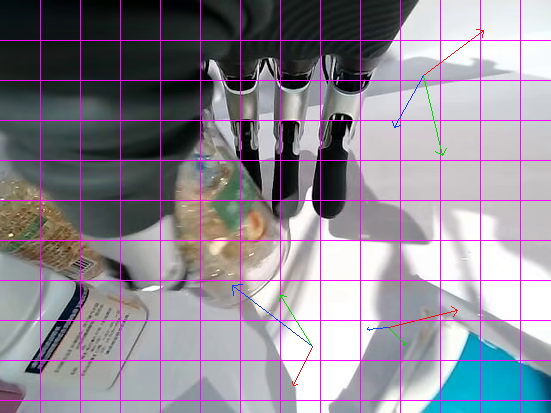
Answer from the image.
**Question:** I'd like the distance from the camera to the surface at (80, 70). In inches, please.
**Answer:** 1.6 in

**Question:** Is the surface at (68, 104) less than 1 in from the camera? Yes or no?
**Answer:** no

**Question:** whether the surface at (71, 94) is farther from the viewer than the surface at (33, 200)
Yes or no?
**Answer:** no

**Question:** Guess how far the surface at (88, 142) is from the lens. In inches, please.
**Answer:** 1.8 in

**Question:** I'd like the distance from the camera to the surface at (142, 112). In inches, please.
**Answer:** 1.9 in

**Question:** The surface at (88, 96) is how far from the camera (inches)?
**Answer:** 1.6 in

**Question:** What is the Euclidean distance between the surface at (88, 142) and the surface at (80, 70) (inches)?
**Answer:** 0.4 in

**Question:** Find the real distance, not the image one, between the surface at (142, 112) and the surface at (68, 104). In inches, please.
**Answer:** 0.4 in

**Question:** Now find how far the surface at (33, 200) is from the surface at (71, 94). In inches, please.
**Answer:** 5.9 in

